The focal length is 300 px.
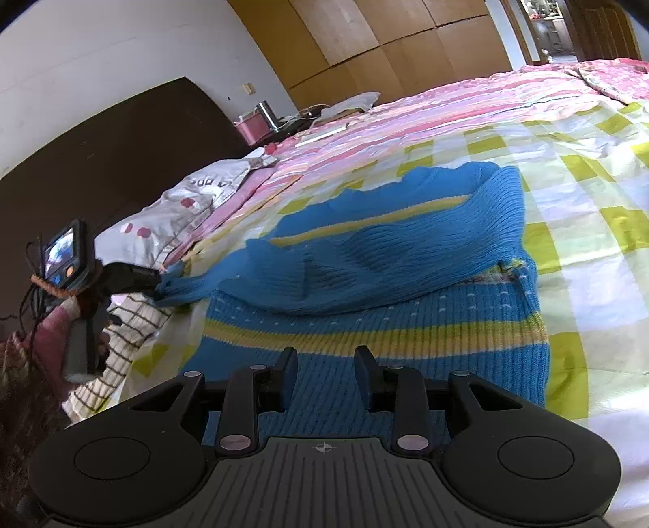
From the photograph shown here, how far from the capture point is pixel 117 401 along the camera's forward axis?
0.332 meters

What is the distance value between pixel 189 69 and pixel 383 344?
1894 millimetres

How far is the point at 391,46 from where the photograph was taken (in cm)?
161.9

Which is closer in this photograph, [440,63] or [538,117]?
[538,117]

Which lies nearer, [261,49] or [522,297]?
[522,297]

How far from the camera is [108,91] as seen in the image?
0.917 meters

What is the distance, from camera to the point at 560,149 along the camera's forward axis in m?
0.258

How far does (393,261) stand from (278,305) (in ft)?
0.380

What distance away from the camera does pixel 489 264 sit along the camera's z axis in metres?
0.188

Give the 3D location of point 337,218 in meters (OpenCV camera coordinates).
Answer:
(0.015, -0.077, 0.377)

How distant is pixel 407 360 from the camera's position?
180mm

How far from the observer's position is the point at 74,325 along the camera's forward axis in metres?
0.235

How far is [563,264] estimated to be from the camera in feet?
0.556

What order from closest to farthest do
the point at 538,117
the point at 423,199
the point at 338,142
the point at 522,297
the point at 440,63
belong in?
the point at 522,297, the point at 423,199, the point at 538,117, the point at 338,142, the point at 440,63

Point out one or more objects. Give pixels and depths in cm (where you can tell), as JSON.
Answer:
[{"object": "dark headboard", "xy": [122, 163], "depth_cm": 91.2}, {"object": "pink box", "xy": [252, 126], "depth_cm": 147.8}, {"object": "blue knit sweater", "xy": [385, 284], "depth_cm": 22.8}, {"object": "bedspread", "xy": [588, 244]}]

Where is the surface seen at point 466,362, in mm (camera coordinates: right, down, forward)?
(82, 48, 157)

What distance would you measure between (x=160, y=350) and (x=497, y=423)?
0.422 m

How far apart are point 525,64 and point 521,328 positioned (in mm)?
2717
